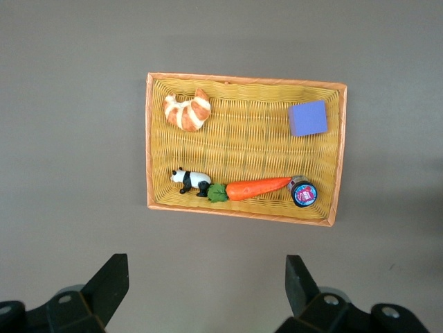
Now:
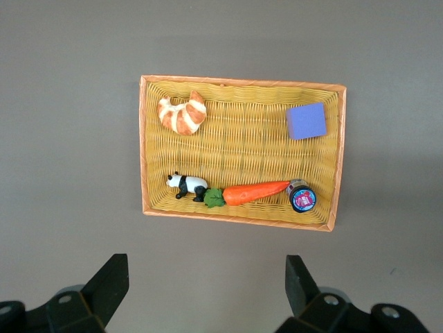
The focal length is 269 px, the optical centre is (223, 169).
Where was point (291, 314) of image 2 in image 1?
on the gripper
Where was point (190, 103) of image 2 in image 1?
[195, 100]
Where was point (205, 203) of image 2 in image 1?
[209, 198]
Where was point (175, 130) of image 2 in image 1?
[180, 126]
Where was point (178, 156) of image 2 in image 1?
[183, 152]
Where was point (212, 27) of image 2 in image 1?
[217, 27]
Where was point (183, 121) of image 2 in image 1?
[188, 118]
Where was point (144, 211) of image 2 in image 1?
[148, 205]
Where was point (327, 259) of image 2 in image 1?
[327, 255]
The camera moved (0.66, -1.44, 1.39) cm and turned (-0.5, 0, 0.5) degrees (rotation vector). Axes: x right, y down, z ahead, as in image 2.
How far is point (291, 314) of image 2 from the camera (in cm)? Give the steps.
Same point in image 1: it moves with the camera, so can't triangulate
Estimated depth ≈ 63.2 cm
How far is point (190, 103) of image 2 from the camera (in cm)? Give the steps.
Same point in image 1: (195, 100)
Lens distortion: small
Corrected for the turn = (195, 100) rotated by (0.5, 0, -0.5) degrees = (194, 98)
Disparity in y = 98 - 103 = -5 px, too small to triangulate
Estimated depth ≈ 54.2 cm
